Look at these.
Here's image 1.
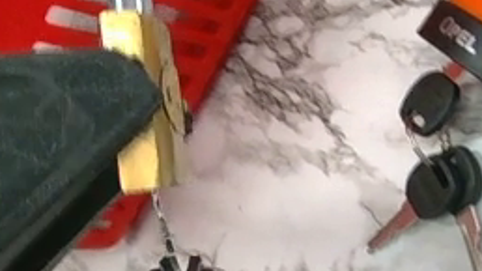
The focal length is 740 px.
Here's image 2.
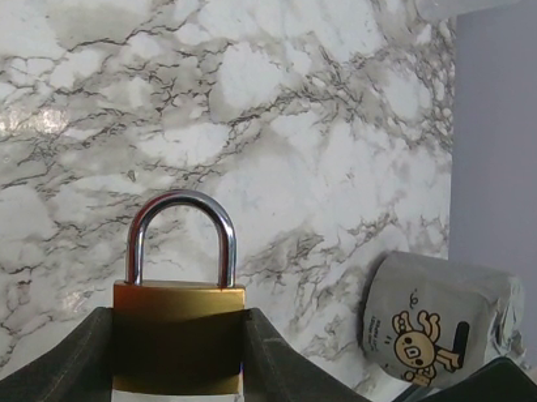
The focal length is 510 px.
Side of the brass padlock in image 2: left.
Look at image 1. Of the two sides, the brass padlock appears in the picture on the left.
